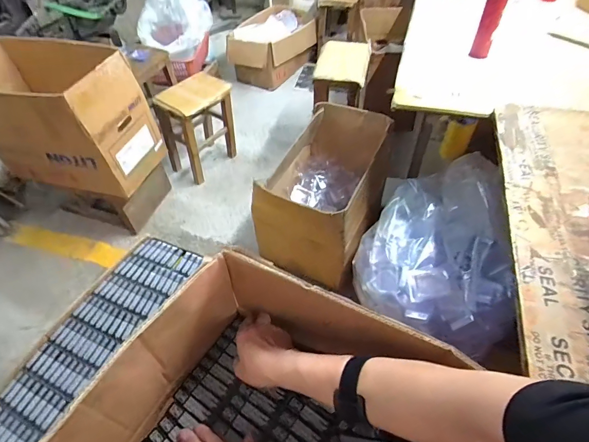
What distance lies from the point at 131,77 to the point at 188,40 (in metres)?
0.88

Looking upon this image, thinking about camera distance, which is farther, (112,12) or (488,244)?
(112,12)

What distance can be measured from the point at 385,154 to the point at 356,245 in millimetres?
528

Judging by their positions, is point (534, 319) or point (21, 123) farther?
point (21, 123)

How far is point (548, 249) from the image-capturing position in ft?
2.31

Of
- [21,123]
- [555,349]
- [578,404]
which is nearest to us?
[578,404]

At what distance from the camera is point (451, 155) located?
2209mm

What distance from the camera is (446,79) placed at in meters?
1.23

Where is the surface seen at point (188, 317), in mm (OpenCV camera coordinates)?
(-142, 129, 465)

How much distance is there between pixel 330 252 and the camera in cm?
134.4

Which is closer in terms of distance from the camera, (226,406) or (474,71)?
(226,406)

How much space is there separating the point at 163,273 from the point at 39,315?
2.771ft

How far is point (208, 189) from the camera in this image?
2.10 meters

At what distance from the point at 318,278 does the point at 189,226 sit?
76.1 cm

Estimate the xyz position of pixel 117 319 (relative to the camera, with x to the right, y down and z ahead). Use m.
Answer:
(-0.472, 0.262, 0.929)

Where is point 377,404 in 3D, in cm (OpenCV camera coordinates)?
(7.8, 17.3, 32.9)

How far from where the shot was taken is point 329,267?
141.3cm

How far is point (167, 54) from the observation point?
2.00m

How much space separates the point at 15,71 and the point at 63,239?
78.9cm

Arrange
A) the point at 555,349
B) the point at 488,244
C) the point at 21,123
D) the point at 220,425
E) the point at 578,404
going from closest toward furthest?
the point at 578,404 < the point at 220,425 < the point at 555,349 < the point at 488,244 < the point at 21,123

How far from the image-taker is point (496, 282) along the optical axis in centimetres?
103.6

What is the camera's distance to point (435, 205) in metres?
1.33

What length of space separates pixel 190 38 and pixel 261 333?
2.14 metres
